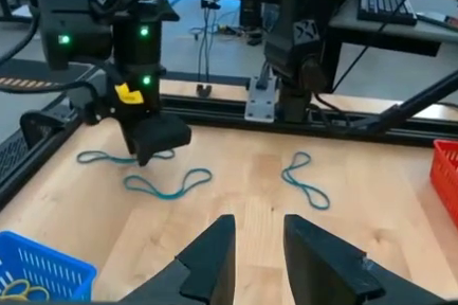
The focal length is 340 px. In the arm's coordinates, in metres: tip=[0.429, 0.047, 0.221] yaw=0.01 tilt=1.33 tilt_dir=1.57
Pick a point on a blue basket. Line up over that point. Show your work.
Blue basket: at (11, 258)
Going straight down, the gripper lands: below the picture
Gap right in the picture: about -0.214 m
Gap up in the picture: about 0.144 m
Picture right, in the arm's axes = (cos(yaw), sin(yaw)) = (cos(0.01), sin(0.01)) = (1.000, 0.010)
Picture up, in the arm's axes = (-sin(yaw), cos(yaw)) = (-0.010, 1.000)
Move = gap right * picture right + gap up * picture up = -0.214 * (1.000, 0.010) + 0.144 * (-0.010, 1.000) = (-0.215, 0.142) m
Target = tip + move = (0.429, 0.047) + (-0.215, 0.142) = (0.214, 0.189) m
Distance to move = sqrt((-0.215)^2 + 0.142^2) = 0.258 m
Lined up before the move (within 0.02 m)? 0.258 >= 0.02, so no
